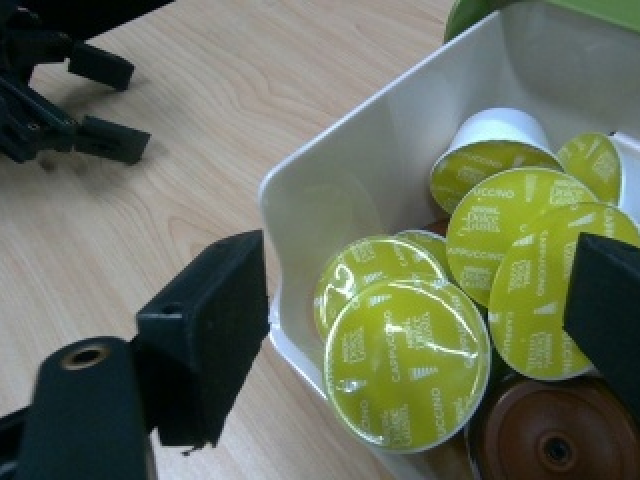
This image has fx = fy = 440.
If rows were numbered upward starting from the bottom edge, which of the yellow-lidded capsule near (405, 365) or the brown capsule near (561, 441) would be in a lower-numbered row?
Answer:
The brown capsule
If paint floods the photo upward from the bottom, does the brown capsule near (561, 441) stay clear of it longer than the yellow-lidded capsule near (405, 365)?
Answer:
No
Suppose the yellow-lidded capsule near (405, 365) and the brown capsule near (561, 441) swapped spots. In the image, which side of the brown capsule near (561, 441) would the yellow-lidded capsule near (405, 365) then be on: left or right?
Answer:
Right
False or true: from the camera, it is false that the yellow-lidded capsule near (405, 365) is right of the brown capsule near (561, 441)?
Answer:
True
